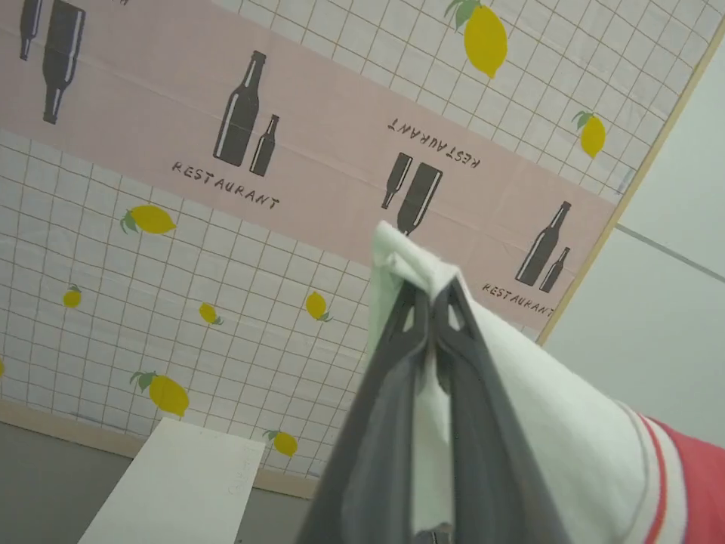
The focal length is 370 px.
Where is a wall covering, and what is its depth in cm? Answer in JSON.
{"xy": [160, 249], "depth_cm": 65.7}
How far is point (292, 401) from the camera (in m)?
0.80
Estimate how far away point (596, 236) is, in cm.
76.7
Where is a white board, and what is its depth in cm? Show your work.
Position in the image: (174, 491)
Edges: (119, 479), (243, 512)
Apparent size = √((243 − 119)² + (512 − 479)²) = 128 px
Actual size ≈ 22.3 cm
Depth = focal length × actual size ÷ apparent size = 370 × 22.3 ÷ 128 = 64.5 cm
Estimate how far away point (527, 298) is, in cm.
78.9
